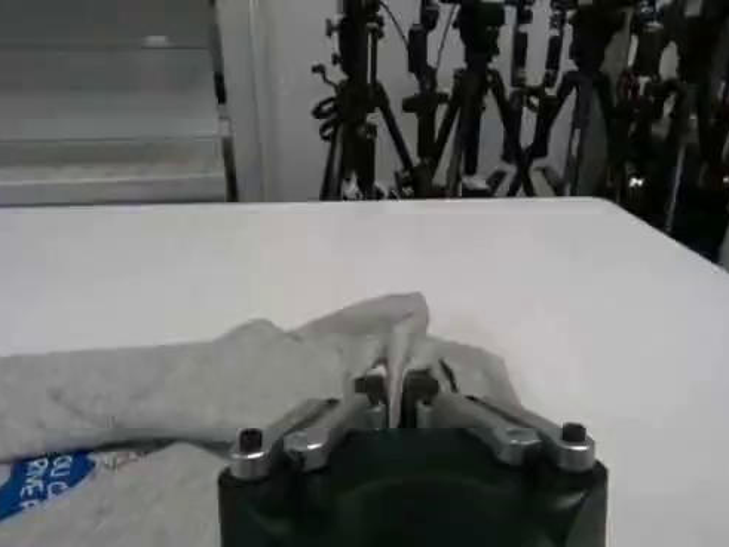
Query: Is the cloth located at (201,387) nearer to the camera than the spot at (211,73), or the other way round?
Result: The cloth located at (201,387).
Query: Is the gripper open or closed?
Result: The gripper is closed, with a fold of fabric pinched between its fingers.
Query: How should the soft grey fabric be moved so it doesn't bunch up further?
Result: Lift slowly, then lay flat
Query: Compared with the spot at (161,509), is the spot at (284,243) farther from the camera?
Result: Yes.
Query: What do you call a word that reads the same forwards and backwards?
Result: A word that reads the same in both directions is called a palindrome.
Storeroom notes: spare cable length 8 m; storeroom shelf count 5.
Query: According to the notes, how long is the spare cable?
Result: 8 m
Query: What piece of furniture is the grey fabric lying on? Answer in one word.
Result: Table
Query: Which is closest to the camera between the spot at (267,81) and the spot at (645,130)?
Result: The spot at (645,130).
